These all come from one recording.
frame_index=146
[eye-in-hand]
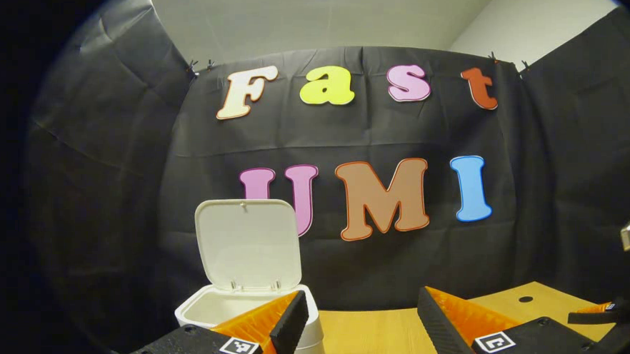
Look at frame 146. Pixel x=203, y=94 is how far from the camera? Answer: ~95.6 cm
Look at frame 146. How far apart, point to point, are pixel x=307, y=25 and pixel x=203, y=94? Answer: ~140.5 cm
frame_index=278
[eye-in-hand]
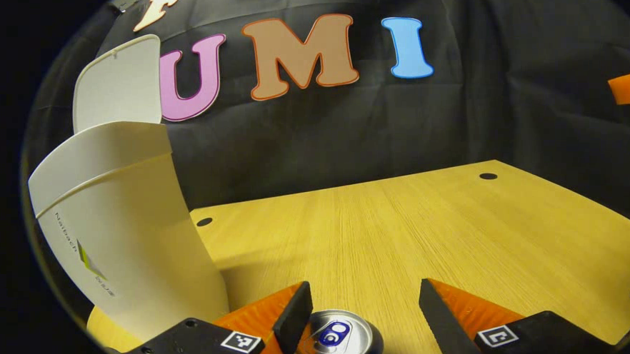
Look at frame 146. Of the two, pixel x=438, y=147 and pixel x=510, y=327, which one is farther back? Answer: Pixel x=438, y=147
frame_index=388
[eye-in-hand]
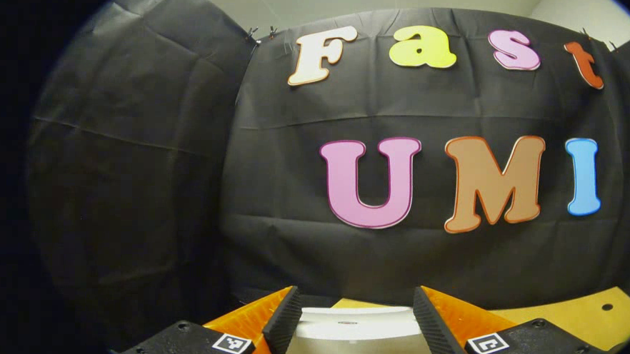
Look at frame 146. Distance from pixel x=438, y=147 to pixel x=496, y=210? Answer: ~34.8 cm
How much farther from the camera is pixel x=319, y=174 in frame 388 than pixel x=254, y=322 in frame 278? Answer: 63.9 cm
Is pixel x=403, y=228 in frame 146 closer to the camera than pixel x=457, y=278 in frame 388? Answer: No
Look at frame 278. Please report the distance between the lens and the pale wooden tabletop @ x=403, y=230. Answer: ~36.3 cm
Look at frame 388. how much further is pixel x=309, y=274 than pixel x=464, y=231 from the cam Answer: ~23.2 cm
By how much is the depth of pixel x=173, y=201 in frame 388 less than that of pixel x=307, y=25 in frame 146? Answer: 108.3 cm
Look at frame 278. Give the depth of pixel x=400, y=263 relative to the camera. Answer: ~28.1 cm
